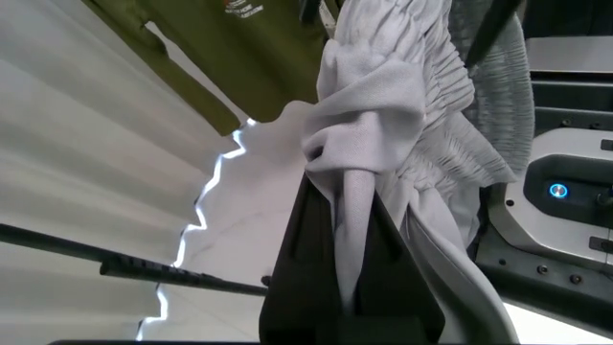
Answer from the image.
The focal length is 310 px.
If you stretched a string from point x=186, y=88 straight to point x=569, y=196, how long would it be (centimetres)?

73.5 cm

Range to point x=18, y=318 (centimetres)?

96.7 cm

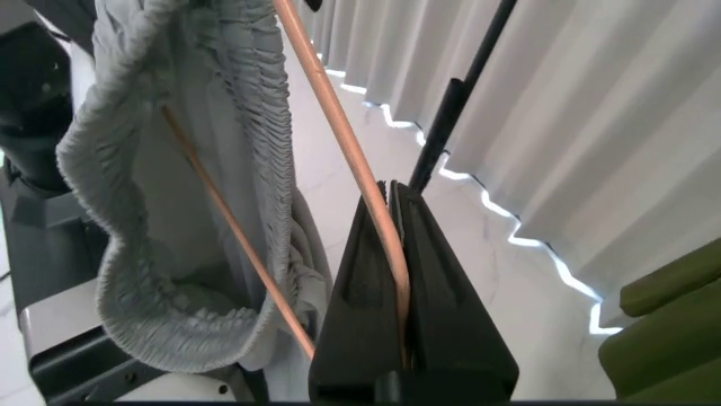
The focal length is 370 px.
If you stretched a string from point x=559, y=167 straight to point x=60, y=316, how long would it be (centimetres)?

137.1 cm

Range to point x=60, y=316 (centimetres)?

31.7 cm

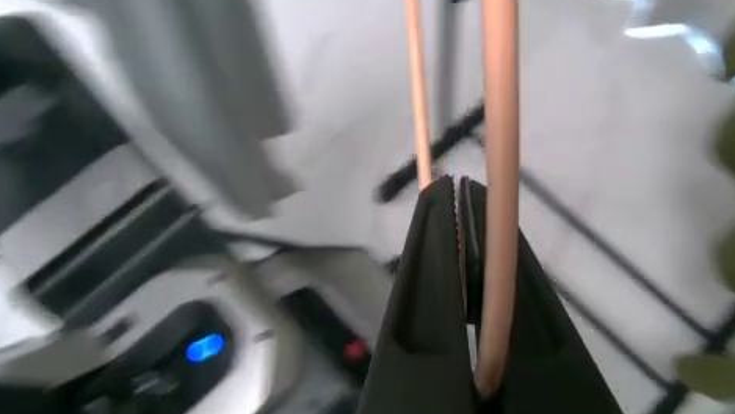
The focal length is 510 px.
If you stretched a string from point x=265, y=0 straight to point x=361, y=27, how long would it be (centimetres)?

29.3 cm

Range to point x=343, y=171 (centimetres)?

122.3 cm

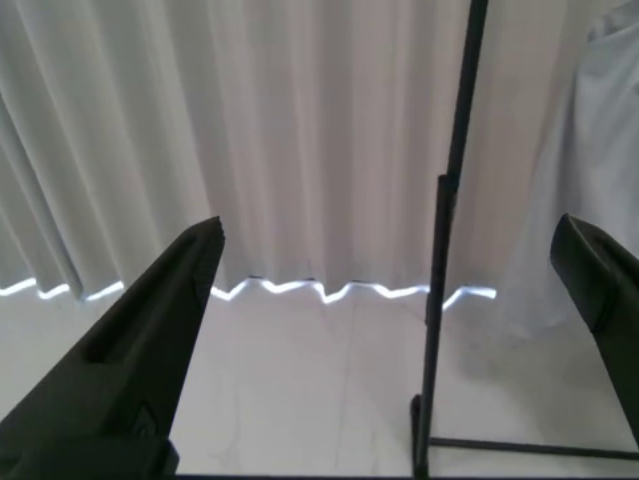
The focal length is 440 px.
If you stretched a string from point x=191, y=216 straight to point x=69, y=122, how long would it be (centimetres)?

44.6 cm

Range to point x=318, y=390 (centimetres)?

124.4 cm

